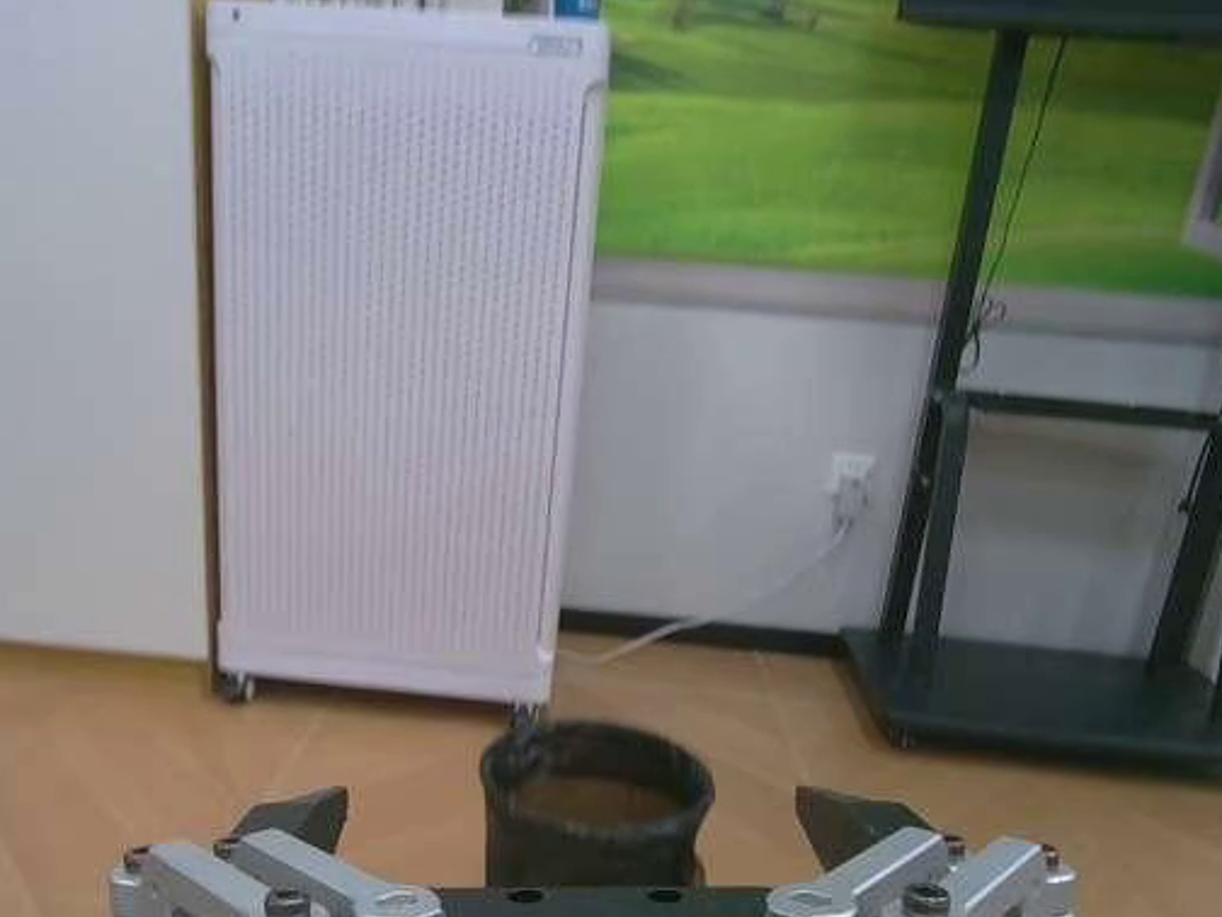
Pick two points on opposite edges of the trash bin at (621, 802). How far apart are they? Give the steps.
Actual span ≈ 21.7 cm
Endpoints: (486, 802), (714, 802)
Span in the image = 714 − 486 = 228 px
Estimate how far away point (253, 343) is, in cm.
144.5
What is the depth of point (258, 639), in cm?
159.6
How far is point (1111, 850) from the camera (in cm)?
139.7
